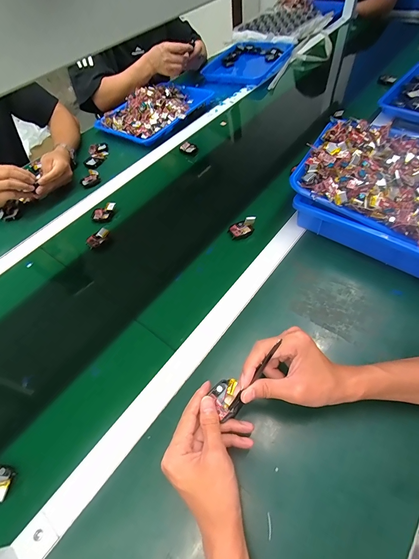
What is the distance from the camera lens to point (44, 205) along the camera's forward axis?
27.24 inches

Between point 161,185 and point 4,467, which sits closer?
point 4,467

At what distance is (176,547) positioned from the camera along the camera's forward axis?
30.5 cm

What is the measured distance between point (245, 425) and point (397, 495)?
0.19 metres

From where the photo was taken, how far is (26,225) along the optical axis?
657 millimetres

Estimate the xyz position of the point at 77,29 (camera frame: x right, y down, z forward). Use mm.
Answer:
(-414, -785, 878)

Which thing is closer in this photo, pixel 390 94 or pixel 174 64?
pixel 390 94

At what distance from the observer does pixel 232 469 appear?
0.28 meters

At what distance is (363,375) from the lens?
12.83 inches

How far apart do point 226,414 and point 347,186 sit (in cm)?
39.5

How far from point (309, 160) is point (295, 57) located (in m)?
0.78

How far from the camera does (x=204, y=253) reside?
0.54m

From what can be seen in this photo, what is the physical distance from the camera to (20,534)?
0.32m

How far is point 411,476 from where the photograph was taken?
32.6cm

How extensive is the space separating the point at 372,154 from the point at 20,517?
76.0 centimetres

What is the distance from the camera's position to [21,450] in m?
0.38

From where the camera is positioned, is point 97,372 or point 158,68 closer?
point 97,372

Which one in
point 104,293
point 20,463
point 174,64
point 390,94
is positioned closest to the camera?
point 20,463

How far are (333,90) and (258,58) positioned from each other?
2.161 ft

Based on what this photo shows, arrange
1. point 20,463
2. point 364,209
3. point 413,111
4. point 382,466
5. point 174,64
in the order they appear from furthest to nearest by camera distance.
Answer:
point 174,64 > point 413,111 > point 364,209 > point 20,463 > point 382,466

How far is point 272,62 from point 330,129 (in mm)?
757

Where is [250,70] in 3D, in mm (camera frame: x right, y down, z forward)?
(173, -876, 1175)

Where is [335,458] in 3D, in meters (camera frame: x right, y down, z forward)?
(0.155, 0.219, 0.343)
